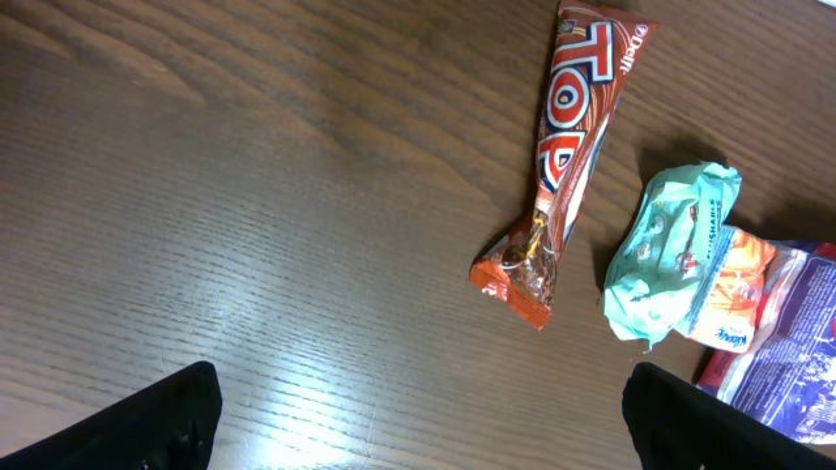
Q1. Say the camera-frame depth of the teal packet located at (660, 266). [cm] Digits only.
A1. 24

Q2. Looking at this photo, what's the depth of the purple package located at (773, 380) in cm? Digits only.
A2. 27

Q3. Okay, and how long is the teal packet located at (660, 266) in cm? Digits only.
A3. 11

